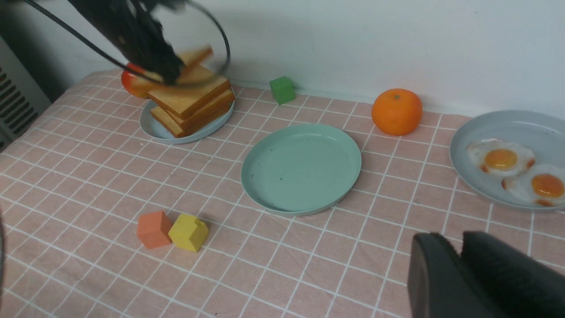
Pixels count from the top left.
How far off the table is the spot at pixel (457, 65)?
Approx. 3.3 inches.
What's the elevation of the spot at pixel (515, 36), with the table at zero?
Approx. 5.3 inches.
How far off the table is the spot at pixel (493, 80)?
Approx. 2.4 inches.
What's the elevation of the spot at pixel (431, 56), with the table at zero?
Approx. 3.7 inches.
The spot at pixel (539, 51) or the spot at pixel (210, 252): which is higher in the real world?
The spot at pixel (539, 51).
